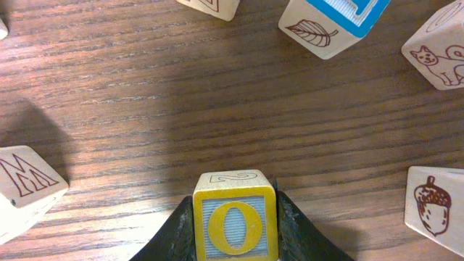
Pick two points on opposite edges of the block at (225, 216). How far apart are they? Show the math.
True size ≈ 2.9 cm
Edges: (193, 218), (276, 214)
Size in pixels = √((276 − 193)² + (218 − 214)²) = 83 px
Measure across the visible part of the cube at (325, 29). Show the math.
True size ≈ 3.9 cm
Edges: (280, 29), (370, 29)
Size in pixels = 370 − 280 = 90 px
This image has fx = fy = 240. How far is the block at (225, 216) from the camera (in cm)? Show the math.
Distance from the camera = focal length × true size / size in pixels = 240 × 2.9 / 83 = 8.4 cm
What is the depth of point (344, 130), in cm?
11.5
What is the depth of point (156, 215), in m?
0.113
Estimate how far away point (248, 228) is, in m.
0.083
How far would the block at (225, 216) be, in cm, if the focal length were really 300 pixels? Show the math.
Distance from the camera = focal length × true size / size in pixels = 300 × 2.9 / 83 = 10.5 cm
